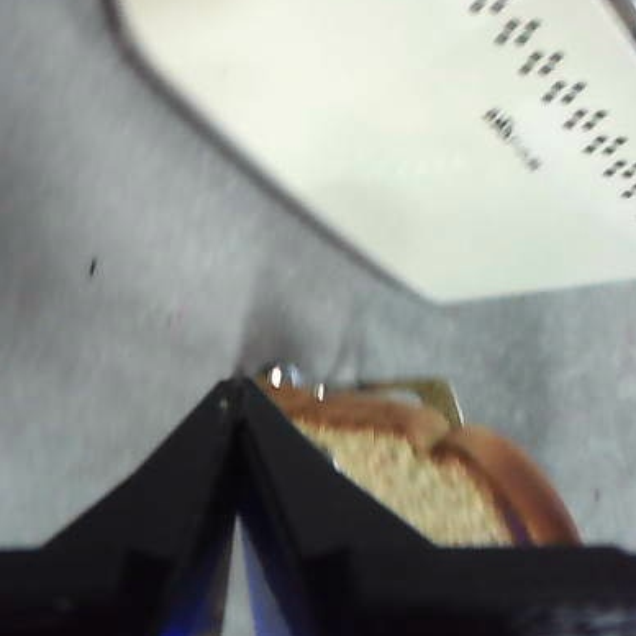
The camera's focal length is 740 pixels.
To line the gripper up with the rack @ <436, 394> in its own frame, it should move 8.3 cm right and 9.2 cm down.
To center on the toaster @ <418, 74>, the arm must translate right.
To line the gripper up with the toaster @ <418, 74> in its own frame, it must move 4.1 cm up.
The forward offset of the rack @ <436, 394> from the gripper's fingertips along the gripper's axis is 16.5 cm.
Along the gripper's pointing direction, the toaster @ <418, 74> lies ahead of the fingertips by 14.2 cm.
